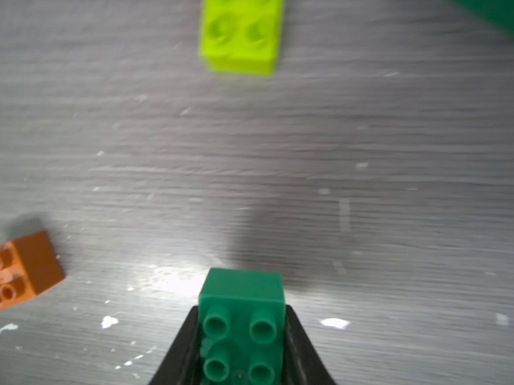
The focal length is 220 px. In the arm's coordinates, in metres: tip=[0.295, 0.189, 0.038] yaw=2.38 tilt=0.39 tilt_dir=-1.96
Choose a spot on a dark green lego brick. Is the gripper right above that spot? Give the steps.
Dark green lego brick: at (241, 288)
Going straight down, the gripper lands at: (244, 316)
Error right in the picture ≈ 0.000 m
Error up in the picture ≈ 0.020 m
Picture right, in the arm's axes = (cos(yaw), sin(yaw)) = (cos(2.38), sin(2.38)) = (-0.724, 0.690)
Picture up, in the arm's axes = (-sin(yaw), cos(yaw)) = (-0.690, -0.724)
Move = error right × picture right + error up × picture up = 0.000 × (-0.724, 0.690) + 0.020 × (-0.690, -0.724) = (-0.014, -0.014) m
Target = tip + move = (0.295, 0.189) + (-0.014, -0.014) = (0.281, 0.175) m
Distance to move = √((-0.014)² + (-0.014)²) = 0.01980 m
Lined up (within 0.02 m)? 0.01980 < 0.02, so yes
